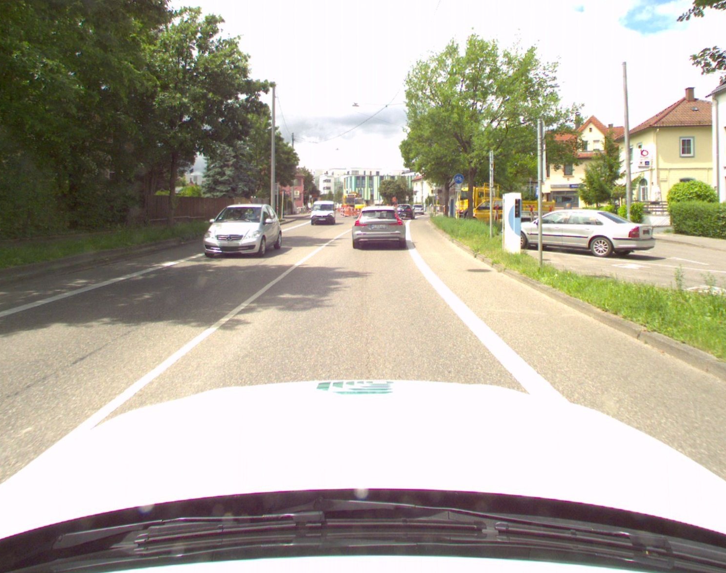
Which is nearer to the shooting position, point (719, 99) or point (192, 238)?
point (192, 238)

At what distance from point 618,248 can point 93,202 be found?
64.2 feet

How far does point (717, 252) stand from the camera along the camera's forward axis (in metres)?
17.7

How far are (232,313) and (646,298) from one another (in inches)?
219

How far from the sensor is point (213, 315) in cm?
673

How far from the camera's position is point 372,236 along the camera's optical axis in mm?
15439

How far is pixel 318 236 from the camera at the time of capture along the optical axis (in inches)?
914

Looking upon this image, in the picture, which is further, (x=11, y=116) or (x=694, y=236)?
(x=694, y=236)

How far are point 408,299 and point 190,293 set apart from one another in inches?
151

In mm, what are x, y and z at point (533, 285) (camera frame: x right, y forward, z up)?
(3024, 8759, 61)

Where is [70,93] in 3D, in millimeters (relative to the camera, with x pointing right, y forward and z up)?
(-6624, 9905, 4271)

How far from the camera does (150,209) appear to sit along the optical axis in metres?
23.9

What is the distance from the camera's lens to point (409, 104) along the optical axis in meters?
27.4

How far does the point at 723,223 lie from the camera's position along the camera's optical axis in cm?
2200

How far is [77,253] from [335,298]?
812 centimetres

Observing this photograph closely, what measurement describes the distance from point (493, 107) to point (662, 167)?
1838 cm

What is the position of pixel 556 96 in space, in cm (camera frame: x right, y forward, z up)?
(911, 2147, 885)

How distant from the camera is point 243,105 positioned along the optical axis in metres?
19.7

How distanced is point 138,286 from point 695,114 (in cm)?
4092

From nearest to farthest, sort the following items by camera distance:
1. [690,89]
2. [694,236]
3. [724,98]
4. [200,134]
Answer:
[200,134], [694,236], [724,98], [690,89]

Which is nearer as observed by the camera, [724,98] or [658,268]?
[658,268]

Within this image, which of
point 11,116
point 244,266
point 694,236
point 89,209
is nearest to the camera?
point 244,266

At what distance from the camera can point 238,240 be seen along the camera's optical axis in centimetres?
1429
